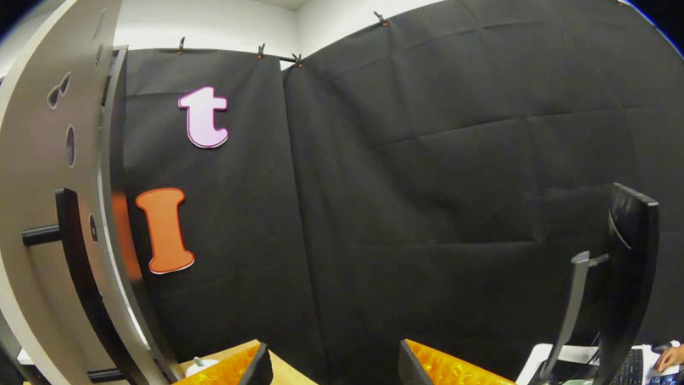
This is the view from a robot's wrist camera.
> Given the surface at x=309, y=32 and the surface at x=354, y=125, return the one closer to the camera.
surface at x=354, y=125
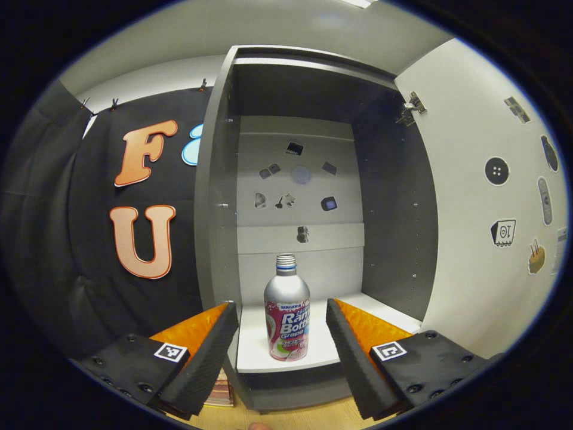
> Given the surface at x=428, y=257 and the surface at x=267, y=241, return the one closer to the camera.
surface at x=428, y=257
